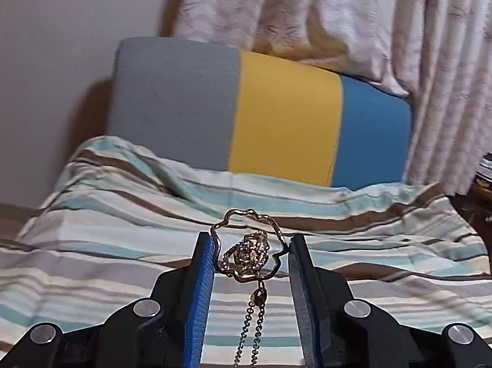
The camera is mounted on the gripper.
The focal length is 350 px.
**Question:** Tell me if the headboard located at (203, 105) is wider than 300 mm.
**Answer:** yes

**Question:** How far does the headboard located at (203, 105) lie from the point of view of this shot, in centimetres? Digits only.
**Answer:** 101.7

